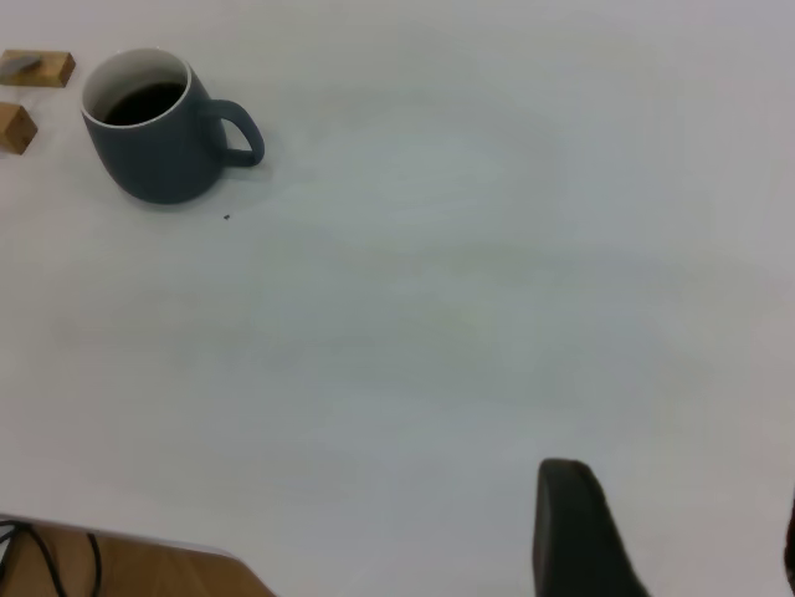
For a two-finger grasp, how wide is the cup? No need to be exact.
approx. 10 cm

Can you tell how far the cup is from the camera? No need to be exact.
approx. 56 cm

